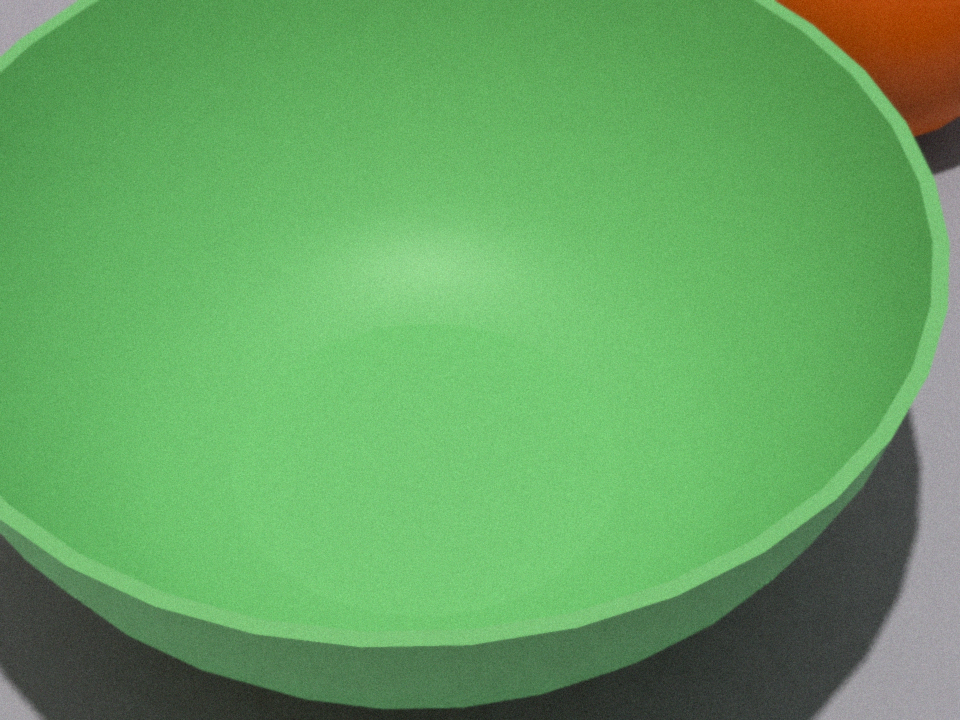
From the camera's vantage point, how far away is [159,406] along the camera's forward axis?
0.47 metres

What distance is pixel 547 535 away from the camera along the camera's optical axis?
453mm

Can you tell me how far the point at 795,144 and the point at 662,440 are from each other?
0.07 meters

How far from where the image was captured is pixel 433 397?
0.48 m

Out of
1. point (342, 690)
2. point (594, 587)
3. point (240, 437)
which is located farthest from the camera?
point (240, 437)

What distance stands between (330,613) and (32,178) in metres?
0.11

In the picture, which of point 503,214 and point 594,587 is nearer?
point 594,587

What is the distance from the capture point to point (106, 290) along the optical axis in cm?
47.2

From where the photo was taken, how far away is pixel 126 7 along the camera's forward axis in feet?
1.54

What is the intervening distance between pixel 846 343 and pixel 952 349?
2.40 inches

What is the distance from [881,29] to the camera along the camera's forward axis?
49.7 centimetres

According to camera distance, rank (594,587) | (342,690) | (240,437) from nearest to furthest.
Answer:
(342,690) < (594,587) < (240,437)

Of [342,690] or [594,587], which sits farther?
[594,587]

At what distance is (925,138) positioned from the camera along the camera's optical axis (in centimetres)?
54.1

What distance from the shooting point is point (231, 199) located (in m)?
0.49

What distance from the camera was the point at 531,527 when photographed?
45.5 centimetres

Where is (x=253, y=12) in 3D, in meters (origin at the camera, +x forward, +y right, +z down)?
(0.487, -0.048, -0.073)

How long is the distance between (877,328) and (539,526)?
0.08 m

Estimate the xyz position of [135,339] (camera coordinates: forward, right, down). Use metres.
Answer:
(0.474, -0.071, -0.004)

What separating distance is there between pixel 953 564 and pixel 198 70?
18.6 cm

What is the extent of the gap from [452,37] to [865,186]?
0.10 m

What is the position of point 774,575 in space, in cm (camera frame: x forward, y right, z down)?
(39.1, 5.0, 3.7)
